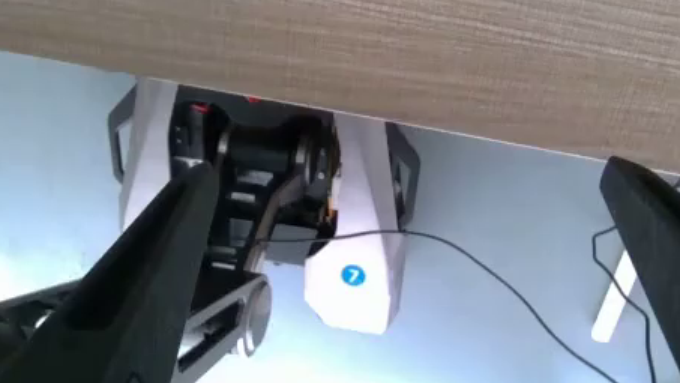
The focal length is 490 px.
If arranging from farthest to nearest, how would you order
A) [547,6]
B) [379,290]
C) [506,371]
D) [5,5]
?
[506,371]
[379,290]
[5,5]
[547,6]

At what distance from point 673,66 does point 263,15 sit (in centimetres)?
23.5

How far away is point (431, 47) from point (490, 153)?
82.2 centimetres

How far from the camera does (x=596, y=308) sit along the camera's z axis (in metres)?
1.132

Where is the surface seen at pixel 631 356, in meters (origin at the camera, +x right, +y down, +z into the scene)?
(0.726, 0.411, 1.159)

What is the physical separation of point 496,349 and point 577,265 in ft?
0.988

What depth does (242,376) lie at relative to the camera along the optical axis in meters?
1.379

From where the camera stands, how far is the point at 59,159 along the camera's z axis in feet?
4.238

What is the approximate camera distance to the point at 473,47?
10.96 inches

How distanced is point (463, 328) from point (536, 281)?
22.0cm

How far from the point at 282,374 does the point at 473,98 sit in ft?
4.045

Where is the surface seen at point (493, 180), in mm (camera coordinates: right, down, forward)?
(345, -23, 1078)

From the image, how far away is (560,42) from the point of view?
26.8cm

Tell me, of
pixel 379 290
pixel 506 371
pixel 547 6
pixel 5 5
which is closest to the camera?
pixel 547 6

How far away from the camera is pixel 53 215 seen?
1.363 m

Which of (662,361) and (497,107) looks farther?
(662,361)

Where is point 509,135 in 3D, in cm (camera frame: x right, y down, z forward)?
(10.3, -3.4, 29.2)

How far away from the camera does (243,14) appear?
299mm

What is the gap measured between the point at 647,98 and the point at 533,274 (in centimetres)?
94.6

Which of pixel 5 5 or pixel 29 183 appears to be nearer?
pixel 5 5

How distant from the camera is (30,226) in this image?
4.554ft

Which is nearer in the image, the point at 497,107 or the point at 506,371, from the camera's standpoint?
the point at 497,107

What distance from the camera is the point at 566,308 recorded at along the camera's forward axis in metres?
1.146
